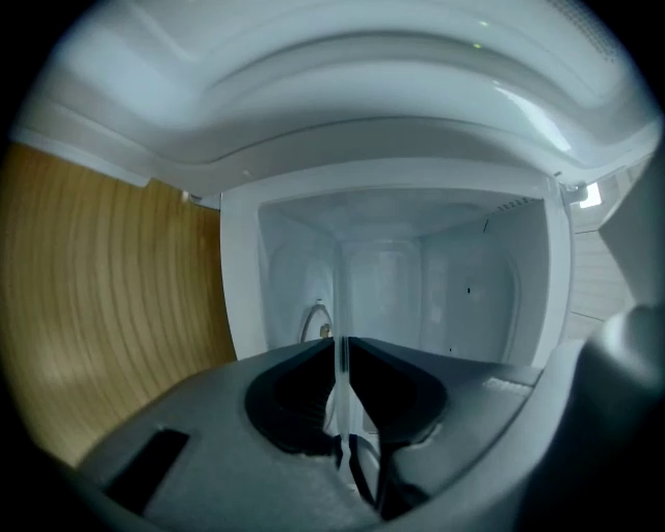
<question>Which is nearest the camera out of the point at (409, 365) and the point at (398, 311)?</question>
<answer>the point at (409, 365)</answer>
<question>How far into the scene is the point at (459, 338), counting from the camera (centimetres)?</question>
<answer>approximately 17.9cm</answer>
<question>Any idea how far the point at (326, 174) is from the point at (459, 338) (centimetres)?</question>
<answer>approximately 26.3cm</answer>
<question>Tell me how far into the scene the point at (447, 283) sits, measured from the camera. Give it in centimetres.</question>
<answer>approximately 20.5cm</answer>
